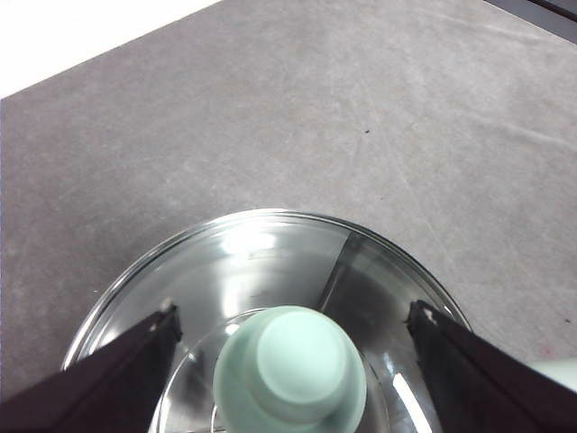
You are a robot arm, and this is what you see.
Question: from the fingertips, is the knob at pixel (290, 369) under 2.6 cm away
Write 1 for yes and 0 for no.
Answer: 1

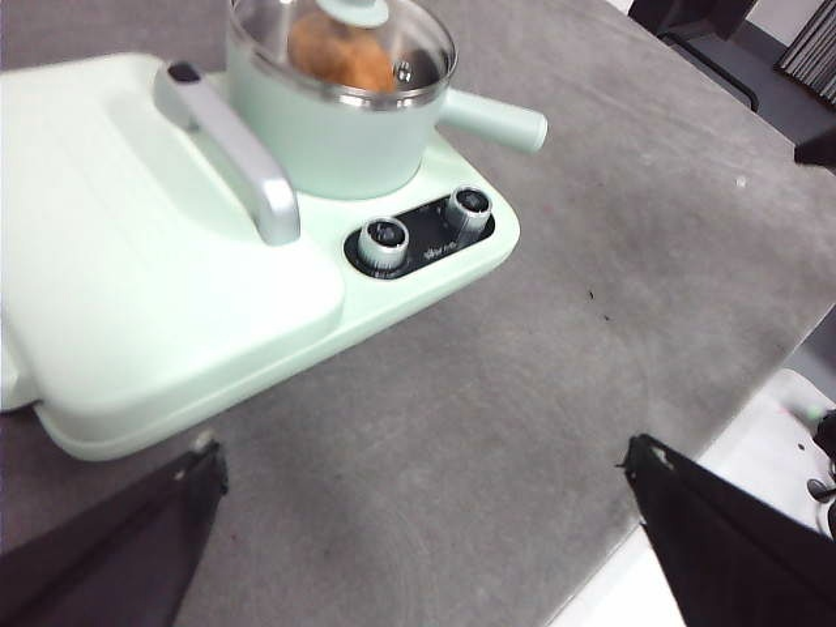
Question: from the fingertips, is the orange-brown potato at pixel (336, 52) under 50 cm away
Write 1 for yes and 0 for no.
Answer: 1

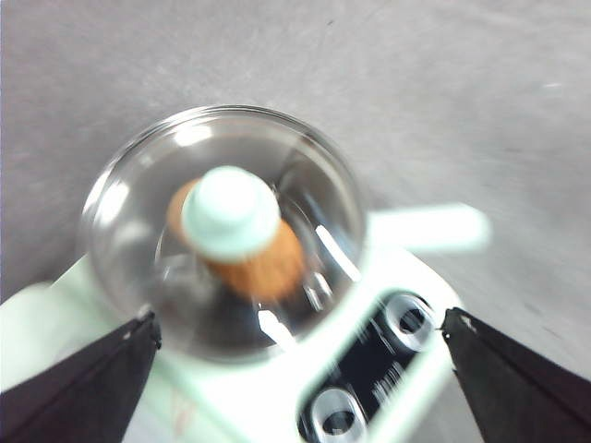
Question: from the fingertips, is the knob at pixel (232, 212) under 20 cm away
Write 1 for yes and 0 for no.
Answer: 1

